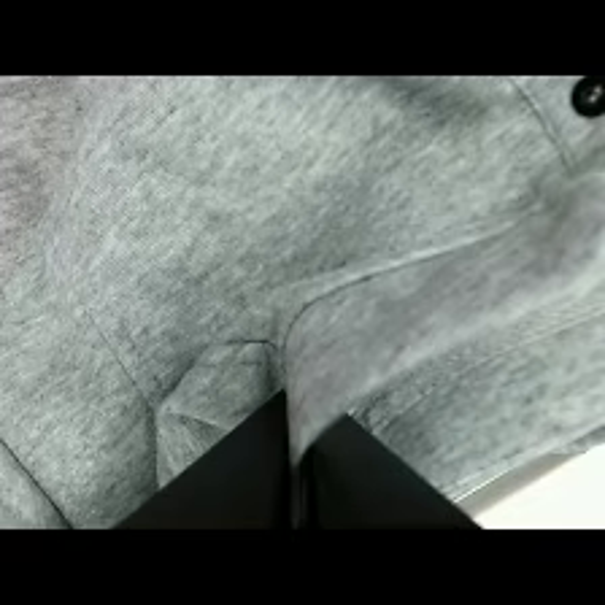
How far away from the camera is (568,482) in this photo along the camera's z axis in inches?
12.38

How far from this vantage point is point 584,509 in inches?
12.75

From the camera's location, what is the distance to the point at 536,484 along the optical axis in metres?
0.31

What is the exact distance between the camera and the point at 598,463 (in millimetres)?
312
